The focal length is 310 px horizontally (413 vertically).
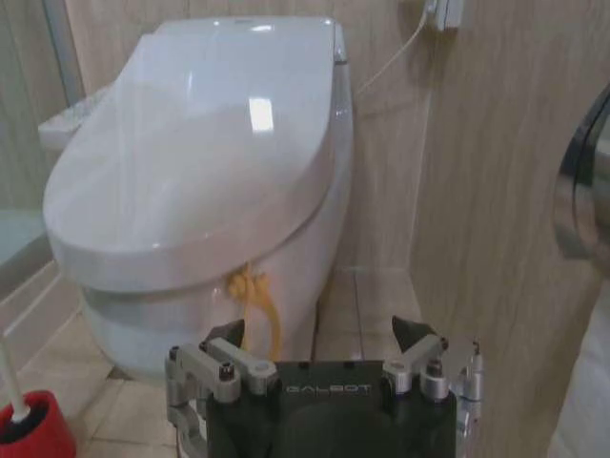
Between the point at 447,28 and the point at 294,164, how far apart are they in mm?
632

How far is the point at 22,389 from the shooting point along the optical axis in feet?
2.325

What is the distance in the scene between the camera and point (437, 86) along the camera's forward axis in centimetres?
85.0

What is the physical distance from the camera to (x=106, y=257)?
264 mm

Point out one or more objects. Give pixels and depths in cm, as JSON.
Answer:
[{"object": "yellow tag", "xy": [250, 286], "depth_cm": 30.2}, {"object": "lid", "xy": [199, 162], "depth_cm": 36.7}]

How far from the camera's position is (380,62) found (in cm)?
87.8

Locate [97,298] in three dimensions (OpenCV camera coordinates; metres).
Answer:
(-0.194, 0.045, 0.284)

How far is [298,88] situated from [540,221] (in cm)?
38.4

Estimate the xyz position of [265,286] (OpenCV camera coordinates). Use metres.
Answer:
(-0.043, 0.040, 0.314)

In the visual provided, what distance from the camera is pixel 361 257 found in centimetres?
104.5

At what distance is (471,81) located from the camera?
0.662m

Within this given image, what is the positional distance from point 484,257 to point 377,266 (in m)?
0.471

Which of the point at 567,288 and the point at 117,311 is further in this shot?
the point at 567,288

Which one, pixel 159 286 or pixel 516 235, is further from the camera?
pixel 516 235

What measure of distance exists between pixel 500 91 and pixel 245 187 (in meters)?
0.495

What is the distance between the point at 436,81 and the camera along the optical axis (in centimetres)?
85.1

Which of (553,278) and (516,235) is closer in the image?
(553,278)

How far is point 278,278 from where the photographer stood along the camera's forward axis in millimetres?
337
